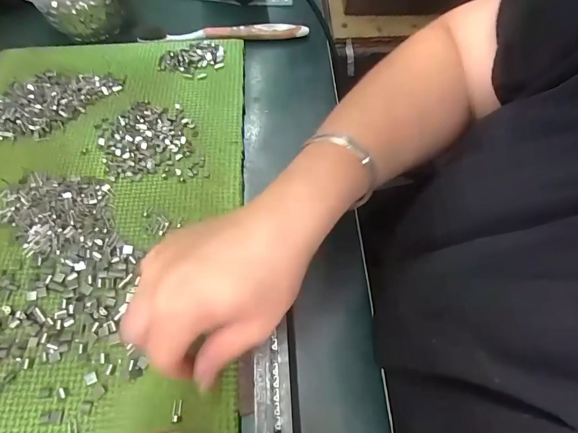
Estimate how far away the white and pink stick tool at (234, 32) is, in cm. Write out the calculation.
Edges: (138, 38), (308, 29)
True size parallel to the image plane: about 18.5 cm
Apparent size = sqrt((308 - 138)^2 + (38 - 29)^2) = 170 px
Focal length: about 350 px
Depth = focal length * true size / apparent size = 350 * 18.5 / 170 = 38.1 cm
